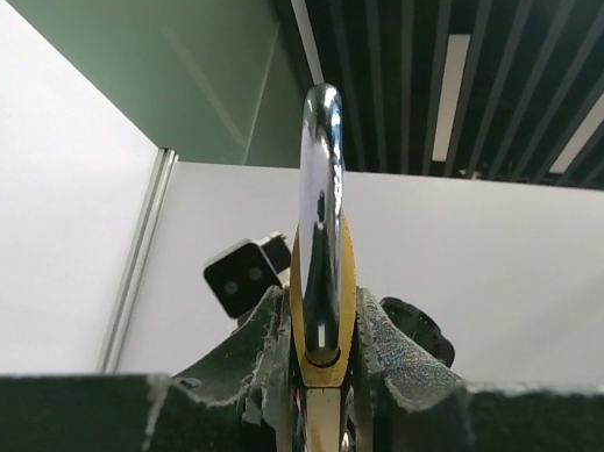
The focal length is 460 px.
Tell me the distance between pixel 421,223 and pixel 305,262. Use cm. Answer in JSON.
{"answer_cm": 72.6}
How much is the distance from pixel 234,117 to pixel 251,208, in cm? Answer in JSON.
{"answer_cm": 69.7}
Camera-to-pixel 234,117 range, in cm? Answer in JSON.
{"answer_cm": 146.1}
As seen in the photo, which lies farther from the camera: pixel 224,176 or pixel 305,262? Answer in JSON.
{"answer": "pixel 224,176"}
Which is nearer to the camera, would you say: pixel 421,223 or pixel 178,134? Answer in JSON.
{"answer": "pixel 421,223"}
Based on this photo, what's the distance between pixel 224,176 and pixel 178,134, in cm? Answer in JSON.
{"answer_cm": 35.3}
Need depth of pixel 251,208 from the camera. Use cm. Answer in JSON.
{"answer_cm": 84.8}
